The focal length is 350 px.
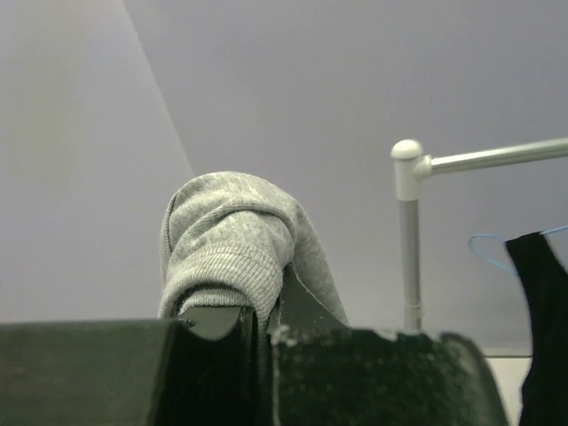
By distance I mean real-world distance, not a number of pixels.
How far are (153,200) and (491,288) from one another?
2.319ft

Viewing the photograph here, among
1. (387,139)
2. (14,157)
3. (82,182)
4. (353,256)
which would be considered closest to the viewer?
(14,157)

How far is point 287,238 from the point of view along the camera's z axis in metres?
0.118

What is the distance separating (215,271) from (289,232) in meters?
0.036

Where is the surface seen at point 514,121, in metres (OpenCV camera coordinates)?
(0.380, -0.157, 0.565)

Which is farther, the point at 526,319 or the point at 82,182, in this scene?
the point at 526,319

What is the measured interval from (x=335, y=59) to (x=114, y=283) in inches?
21.92

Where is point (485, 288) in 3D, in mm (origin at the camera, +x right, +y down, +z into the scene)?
(425, 150, 724)

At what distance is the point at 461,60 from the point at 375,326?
0.592 metres

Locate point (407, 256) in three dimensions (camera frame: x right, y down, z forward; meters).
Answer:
(0.154, 0.049, 0.426)

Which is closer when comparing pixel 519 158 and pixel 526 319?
pixel 519 158

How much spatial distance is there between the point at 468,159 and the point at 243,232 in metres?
0.332

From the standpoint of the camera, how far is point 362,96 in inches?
23.56

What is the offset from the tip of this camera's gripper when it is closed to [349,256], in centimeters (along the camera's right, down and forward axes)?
(15.1, 6.8, 61.1)

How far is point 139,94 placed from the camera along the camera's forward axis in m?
0.632

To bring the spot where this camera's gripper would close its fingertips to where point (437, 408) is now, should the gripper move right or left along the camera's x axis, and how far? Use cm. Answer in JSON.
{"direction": "right", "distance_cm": 1.8}

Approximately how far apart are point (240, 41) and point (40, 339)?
2.129 feet

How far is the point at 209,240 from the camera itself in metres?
0.105

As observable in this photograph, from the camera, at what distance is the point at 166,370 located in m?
0.034

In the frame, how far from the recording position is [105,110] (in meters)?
0.577

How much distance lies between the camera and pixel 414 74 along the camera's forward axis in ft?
1.855

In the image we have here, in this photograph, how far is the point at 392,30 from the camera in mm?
541

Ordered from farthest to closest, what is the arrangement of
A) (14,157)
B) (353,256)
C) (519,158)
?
1. (353,256)
2. (14,157)
3. (519,158)

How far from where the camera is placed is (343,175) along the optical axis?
2.215 feet

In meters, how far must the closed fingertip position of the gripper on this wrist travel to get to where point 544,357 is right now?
0.498

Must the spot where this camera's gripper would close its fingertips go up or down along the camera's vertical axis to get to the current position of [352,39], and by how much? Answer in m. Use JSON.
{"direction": "up", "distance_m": 0.304}

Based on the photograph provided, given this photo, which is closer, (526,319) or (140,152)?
(140,152)
